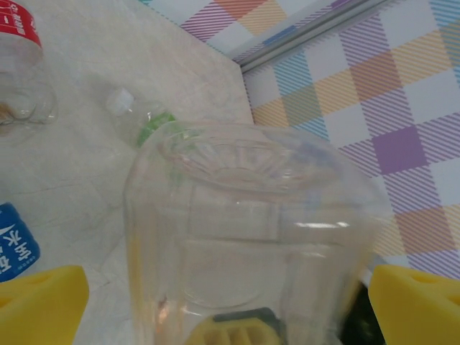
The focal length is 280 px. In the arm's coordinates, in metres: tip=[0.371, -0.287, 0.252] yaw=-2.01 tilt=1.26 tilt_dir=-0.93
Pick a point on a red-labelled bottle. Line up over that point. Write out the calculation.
Red-labelled bottle: pixel (18, 43)
Going straight down, the gripper lands: left of the image
Offset right in the image: about -0.061 m, ignoring height (the point only appears right of the landing spot because of the viewpoint)
Offset up in the image: about 0.191 m
Image right, in the arm's axes = (cos(yaw), sin(yaw)) = (cos(-2.01), sin(-2.01)) = (-0.425, -0.905)
Image up, in the arm's axes = (-sin(yaw), cos(yaw)) = (0.905, -0.425)
Move = offset right * image right + offset up * image up = -0.061 * (-0.425, -0.905) + 0.191 * (0.905, -0.425) = (0.199, -0.026) m
New position = tip + move = (0.371, -0.287) + (0.199, -0.026) = (0.570, -0.313) m
Distance to move = sqrt(0.199^2 + (-0.026)^2) = 0.201 m
Lined up before the move (within 0.02 m)? 0.201 >= 0.02, so no
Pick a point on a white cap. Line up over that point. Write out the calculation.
White cap: pixel (120, 101)
Going straight down, the gripper lands: left of the image
Offset right in the image: about 0.046 m
Offset up in the image: about 0.225 m
Image right, in the arm's axes = (cos(yaw), sin(yaw)) = (cos(-2.01), sin(-2.01)) = (-0.425, -0.905)
Image up, in the arm's axes = (-sin(yaw), cos(yaw)) = (0.905, -0.425)
Move = offset right * image right + offset up * image up = 0.046 * (-0.425, -0.905) + 0.225 * (0.905, -0.425) = (0.184, -0.137) m
New position = tip + move = (0.371, -0.287) + (0.184, -0.137) = (0.555, -0.424) m
Distance to move = sqrt(0.184^2 + (-0.137)^2) = 0.229 m
Lined up before the move (within 0.02 m)? 0.229 >= 0.02, so no
